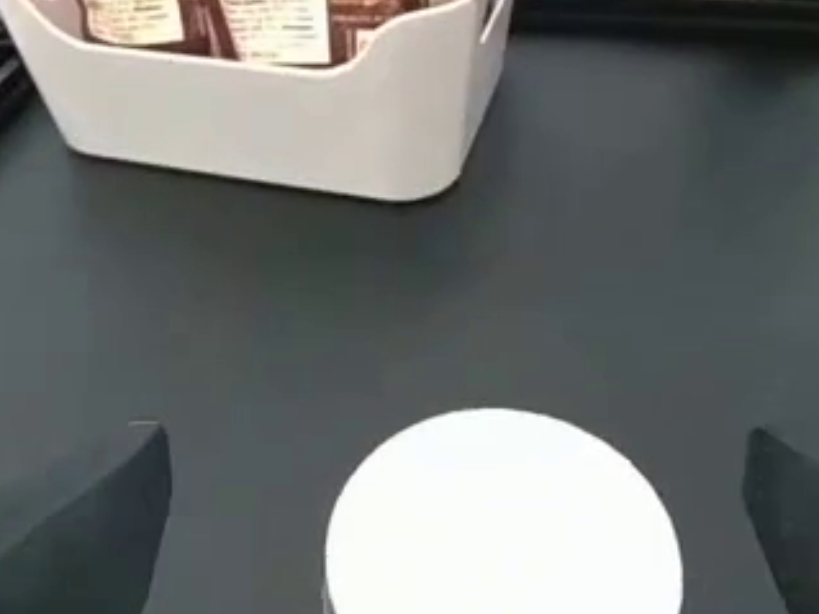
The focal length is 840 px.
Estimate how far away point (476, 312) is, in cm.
28.3
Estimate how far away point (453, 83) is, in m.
0.295
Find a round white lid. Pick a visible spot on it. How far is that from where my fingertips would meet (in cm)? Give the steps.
Where the fingertips would meet: at (458, 476), depth ≈ 11.0 cm
Round white lid: at (504, 566), depth ≈ 10.4 cm
Ahead = object depth - fingertip depth = 10.4 - 11.0 = -0.6 cm
Right of the fingertips ≈ 0.5 cm
Down from the fingertips ≈ 1.0 cm
Distance = sqrt(ahead^2 + right^2 + down^2) = sqrt((-0.6)^2 + 0.5^2 + 1.0^2) = 1.3 cm
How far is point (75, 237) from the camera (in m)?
0.321
